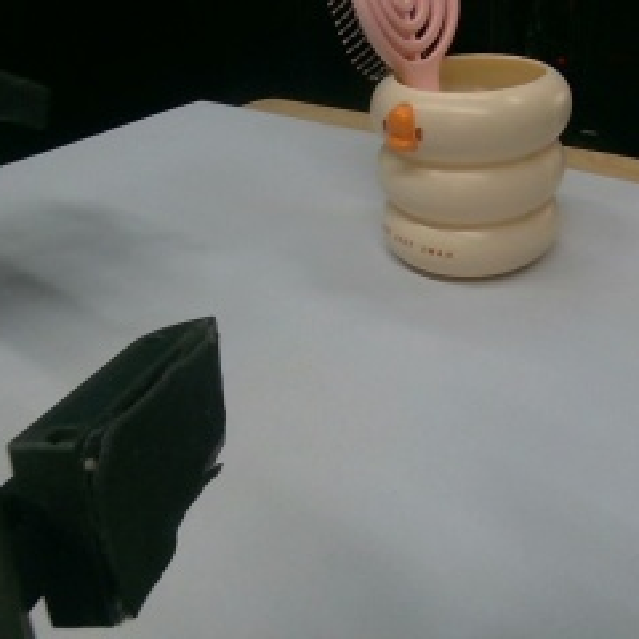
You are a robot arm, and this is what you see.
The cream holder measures 0.10 meters across.
